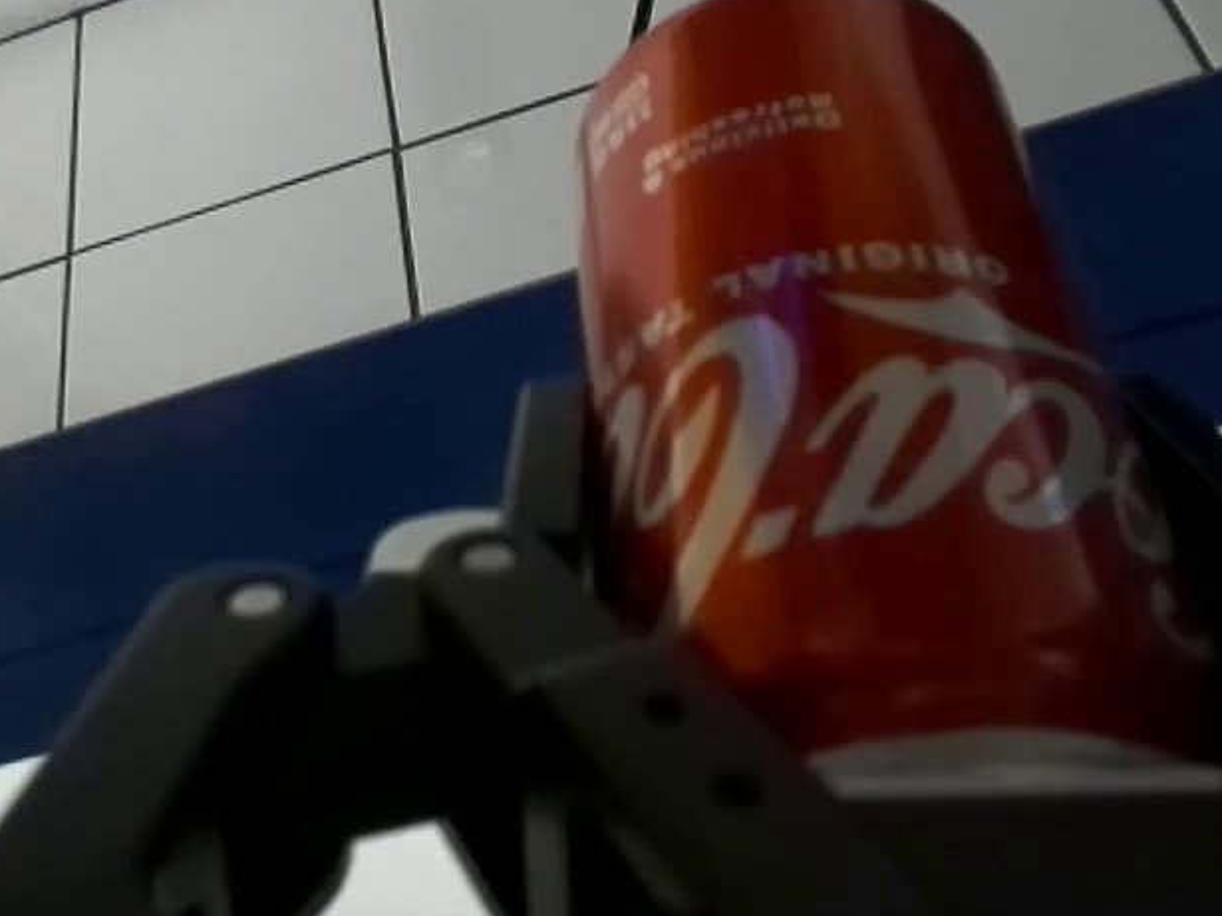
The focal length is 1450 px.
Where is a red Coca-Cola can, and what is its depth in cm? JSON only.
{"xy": [893, 539], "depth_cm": 12.5}
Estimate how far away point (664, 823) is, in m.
0.083
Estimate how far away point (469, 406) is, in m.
0.294
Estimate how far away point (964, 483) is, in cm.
12.7
